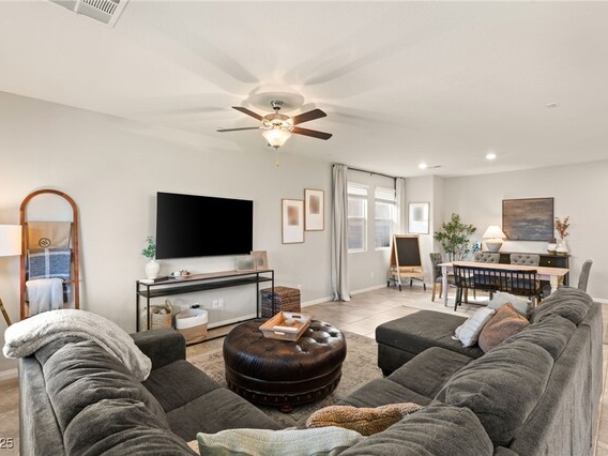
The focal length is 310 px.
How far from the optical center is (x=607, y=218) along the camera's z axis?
589 centimetres

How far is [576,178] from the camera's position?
6178 millimetres

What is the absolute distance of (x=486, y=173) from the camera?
7.27 metres

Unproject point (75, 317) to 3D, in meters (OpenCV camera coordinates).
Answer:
(-1.19, 0.47, 1.60)

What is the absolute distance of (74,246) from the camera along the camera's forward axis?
317cm

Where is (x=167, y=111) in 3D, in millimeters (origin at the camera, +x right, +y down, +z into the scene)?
(-1464, -1243, 3325)

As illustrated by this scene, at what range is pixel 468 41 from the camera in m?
2.11

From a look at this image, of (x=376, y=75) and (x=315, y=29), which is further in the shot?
(x=376, y=75)

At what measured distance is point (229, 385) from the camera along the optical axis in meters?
2.51

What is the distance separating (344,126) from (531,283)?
141 inches

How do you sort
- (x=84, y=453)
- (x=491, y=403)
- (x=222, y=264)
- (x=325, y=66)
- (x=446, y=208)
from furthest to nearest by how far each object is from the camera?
(x=446, y=208), (x=222, y=264), (x=325, y=66), (x=491, y=403), (x=84, y=453)

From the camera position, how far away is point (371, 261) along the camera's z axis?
282 inches

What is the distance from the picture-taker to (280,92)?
280cm

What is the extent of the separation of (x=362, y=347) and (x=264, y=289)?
69.6 inches

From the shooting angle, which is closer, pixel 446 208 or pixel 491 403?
pixel 491 403

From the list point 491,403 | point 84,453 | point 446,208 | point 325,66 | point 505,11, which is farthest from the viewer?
point 446,208

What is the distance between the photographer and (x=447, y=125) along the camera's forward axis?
384 centimetres

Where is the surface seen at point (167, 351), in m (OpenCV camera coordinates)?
(-0.97, 0.87, 2.20)

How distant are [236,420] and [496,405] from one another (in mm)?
1129

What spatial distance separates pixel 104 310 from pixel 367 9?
3.71 meters

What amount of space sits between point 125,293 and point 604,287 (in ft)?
26.0

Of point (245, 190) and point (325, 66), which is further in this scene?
point (245, 190)

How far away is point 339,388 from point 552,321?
1656 millimetres
